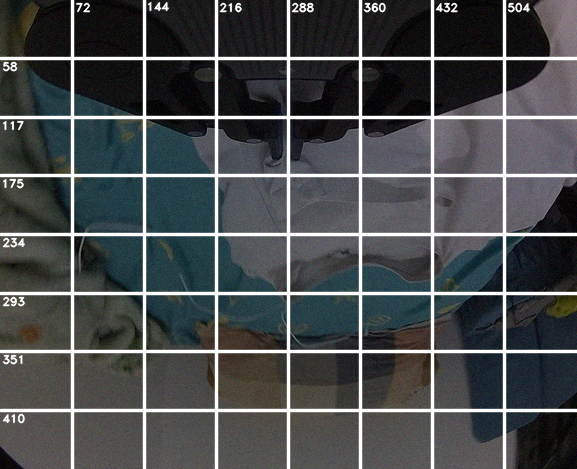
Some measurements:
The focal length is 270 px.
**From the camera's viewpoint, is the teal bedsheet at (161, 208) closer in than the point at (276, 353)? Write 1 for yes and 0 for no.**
1

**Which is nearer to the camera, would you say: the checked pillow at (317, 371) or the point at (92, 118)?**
the point at (92, 118)

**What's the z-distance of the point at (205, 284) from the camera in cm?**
45.4 cm

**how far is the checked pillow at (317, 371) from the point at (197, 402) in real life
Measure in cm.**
60.8 cm

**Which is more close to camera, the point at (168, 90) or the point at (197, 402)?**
the point at (168, 90)

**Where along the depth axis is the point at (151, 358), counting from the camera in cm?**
57.8 cm

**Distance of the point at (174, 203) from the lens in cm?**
28.8 cm

